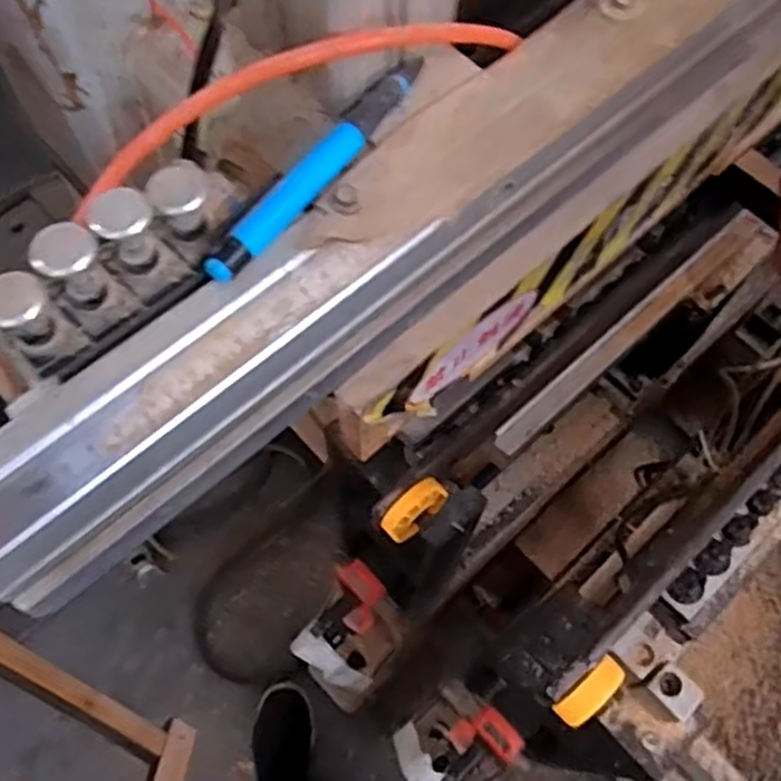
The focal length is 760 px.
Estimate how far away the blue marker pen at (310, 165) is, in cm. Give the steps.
Edges: (423, 61), (208, 277)
True span across the view ≈ 11.4 cm
Span in the image = √((423 − 208)² + (277 − 61)²) = 305 px
Depth = focal length × true span ÷ span in the image = 760 × 11.4 ÷ 305 = 28.4 cm
